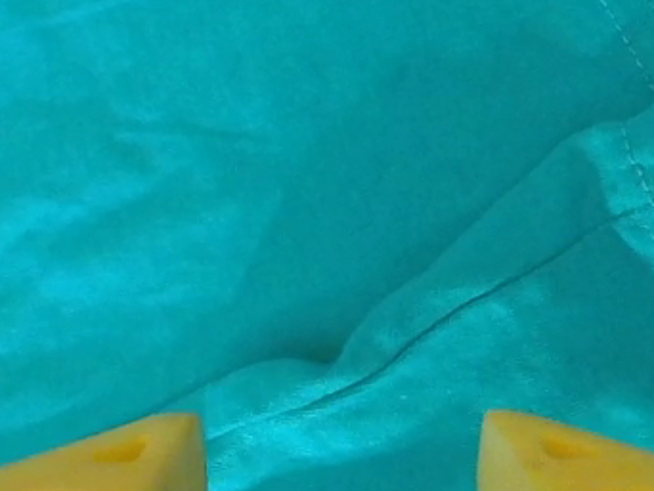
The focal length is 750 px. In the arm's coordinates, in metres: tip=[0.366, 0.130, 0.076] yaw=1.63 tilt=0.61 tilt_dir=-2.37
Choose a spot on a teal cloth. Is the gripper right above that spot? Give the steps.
Teal cloth: pixel (285, 77)
Going straight down, the gripper lands at: (455, 352)
Gap right in the picture ≈ -0.038 m
Gap up in the picture ≈ 0.053 m
Picture right, in the arm's axes = (cos(yaw), sin(yaw)) = (cos(1.63), sin(1.63)) = (-0.059, 0.998)
Picture up, in the arm's axes = (-sin(yaw), cos(yaw)) = (-0.998, -0.059)
Move = gap right × picture right + gap up × picture up = -0.038 × (-0.059, 0.998) + 0.053 × (-0.998, -0.059) = (-0.051, -0.041) m
Target = tip + move = (0.366, 0.130) + (-0.051, -0.041) = (0.315, 0.089) m
Length of the move = √((-0.051)² + (-0.041)²) = 0.065 m
Lined up (within 0.02 m)? 0.065 ≥ 0.02, so no
